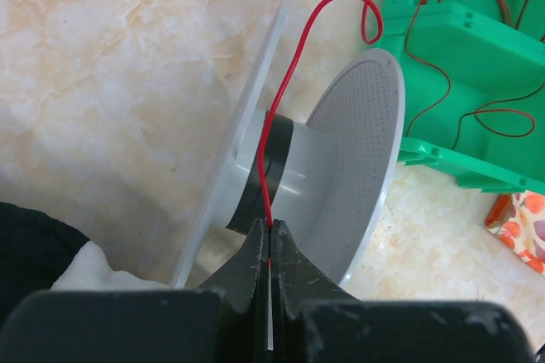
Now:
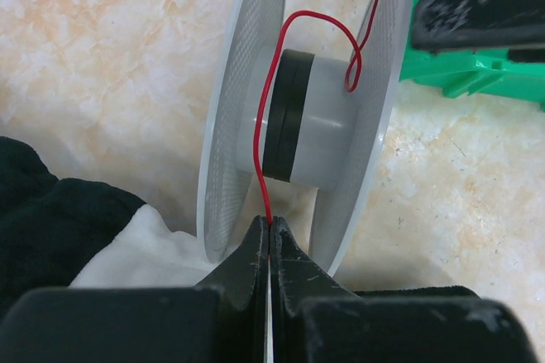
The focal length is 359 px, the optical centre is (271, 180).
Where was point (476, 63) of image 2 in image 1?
[420, 147]
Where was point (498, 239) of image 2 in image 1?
[409, 290]
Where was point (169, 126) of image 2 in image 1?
[117, 147]
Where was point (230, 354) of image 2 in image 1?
on the gripper
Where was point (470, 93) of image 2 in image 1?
[407, 164]
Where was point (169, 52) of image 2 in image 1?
[126, 68]
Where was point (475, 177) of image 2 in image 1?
[398, 234]
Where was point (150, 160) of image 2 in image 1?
[89, 180]
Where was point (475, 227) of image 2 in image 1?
[393, 279]
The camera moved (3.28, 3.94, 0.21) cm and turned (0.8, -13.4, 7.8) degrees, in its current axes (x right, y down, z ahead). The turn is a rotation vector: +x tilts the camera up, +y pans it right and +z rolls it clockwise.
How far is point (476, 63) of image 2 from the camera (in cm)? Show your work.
Same point in image 1: (420, 147)
Lens distortion: small
With the camera's turn undone = (420, 147) rotated by (-0.8, 13.4, -7.8) degrees = (524, 119)
Shift in y = 119 - 63 = 56 px
Pixels from centre = 119 - 180 = -61 px
Depth = (focal length × move down - pixels from centre × move ahead) / shift = (359 × 3.94 - (-61) × 0.21) / 56 = (1414.46 - (-12.81)) / 56 = 1427.27 / 56 = 25.5 cm
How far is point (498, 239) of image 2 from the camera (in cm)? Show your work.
Same point in image 1: (409, 290)
Lens distortion: small
With the camera's turn undone = (409, 290) rotated by (-0.8, 13.4, -7.8) degrees = (535, 282)
Shift in y = 282 - 239 = 43 px
Pixels from centre = 282 - 180 = 102 px
Depth = (focal length × move down - pixels from centre × move ahead) / shift = (359 × 3.94 - 102 × 0.21) / 43 = (1414.46 - 21.42) / 43 = 1393.04 / 43 = 32.4 cm
